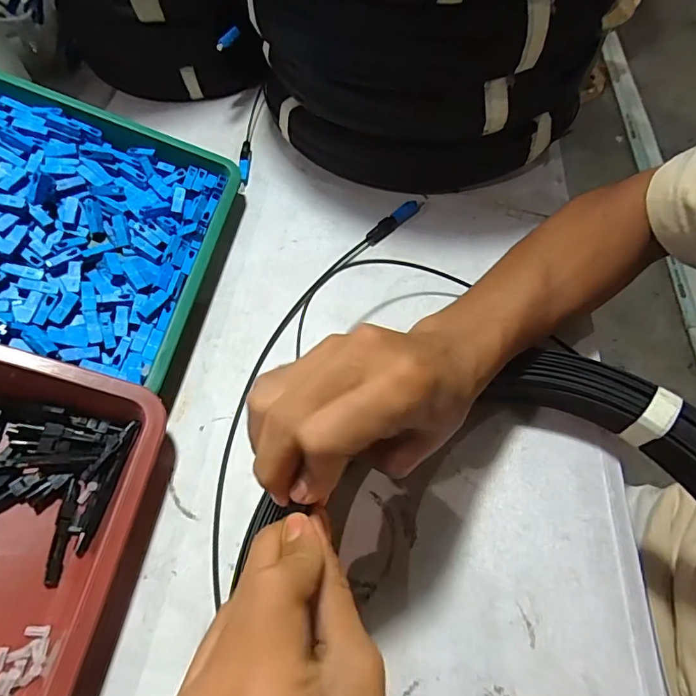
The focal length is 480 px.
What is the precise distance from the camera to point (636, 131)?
1492 millimetres

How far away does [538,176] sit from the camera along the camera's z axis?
1.439 ft

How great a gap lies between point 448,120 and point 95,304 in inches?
12.09

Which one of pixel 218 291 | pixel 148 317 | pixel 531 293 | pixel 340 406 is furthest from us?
pixel 218 291

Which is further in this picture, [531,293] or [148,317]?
[148,317]

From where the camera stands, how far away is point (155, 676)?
26.8 cm

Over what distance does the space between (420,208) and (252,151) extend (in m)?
0.187

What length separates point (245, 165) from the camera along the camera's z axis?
453 mm

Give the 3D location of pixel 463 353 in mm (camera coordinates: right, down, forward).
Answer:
(60, 2, 250)

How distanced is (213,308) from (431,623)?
0.263 m

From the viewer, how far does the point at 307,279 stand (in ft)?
1.296

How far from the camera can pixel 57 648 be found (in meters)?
0.275

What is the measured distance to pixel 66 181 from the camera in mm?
376

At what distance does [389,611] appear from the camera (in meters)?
0.278

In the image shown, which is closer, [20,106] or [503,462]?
[503,462]

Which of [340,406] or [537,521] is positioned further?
[537,521]

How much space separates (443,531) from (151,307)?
0.256 m

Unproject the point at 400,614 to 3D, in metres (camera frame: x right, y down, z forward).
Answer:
(0.029, 0.147, 0.277)

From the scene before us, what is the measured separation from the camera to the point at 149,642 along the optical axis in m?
0.276

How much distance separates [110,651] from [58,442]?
0.123 metres

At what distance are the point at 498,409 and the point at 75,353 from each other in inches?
11.49

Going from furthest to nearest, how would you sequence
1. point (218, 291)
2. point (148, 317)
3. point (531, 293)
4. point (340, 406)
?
point (218, 291) > point (148, 317) > point (531, 293) > point (340, 406)

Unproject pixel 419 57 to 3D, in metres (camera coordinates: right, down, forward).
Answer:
(0.050, -0.206, 0.322)
